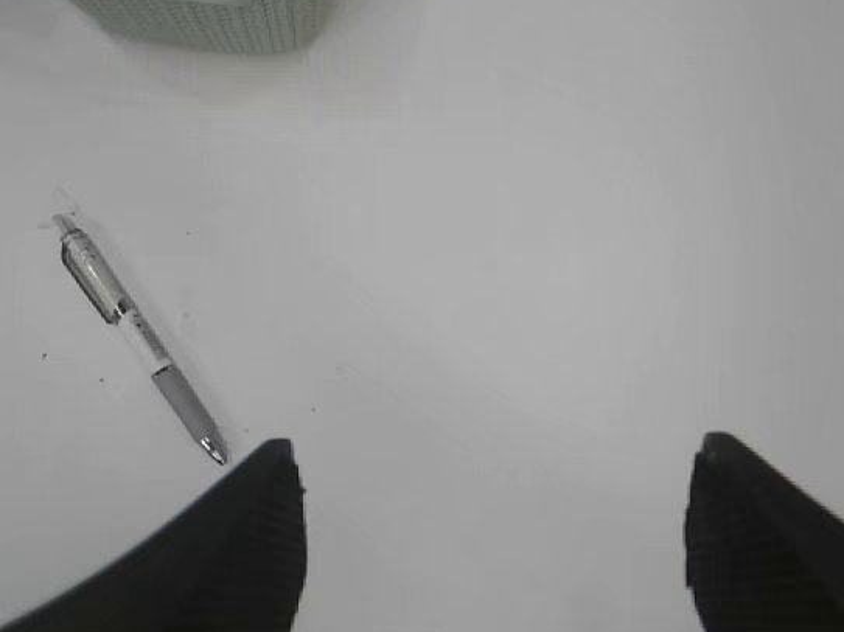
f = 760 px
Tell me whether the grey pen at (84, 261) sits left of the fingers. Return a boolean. true
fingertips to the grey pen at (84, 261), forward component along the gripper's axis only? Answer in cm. 26.0 centimeters
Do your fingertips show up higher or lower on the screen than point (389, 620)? higher
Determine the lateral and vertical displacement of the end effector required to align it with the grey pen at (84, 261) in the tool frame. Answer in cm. 19.7 centimeters left and 6.8 centimeters down
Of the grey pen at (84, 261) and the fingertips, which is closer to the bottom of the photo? the fingertips
